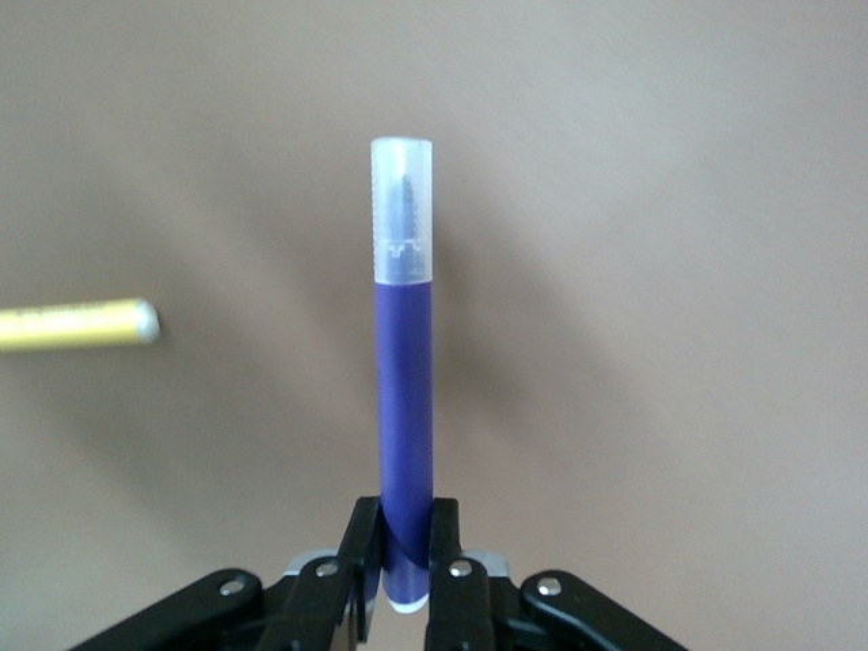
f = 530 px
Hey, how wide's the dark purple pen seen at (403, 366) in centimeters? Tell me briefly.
1.5 centimeters
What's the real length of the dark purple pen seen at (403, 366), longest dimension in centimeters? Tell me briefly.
I'd put the dark purple pen seen at (403, 366) at 13.3 centimeters.
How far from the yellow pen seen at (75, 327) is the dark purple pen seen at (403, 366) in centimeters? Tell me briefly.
I get 23.1 centimeters.
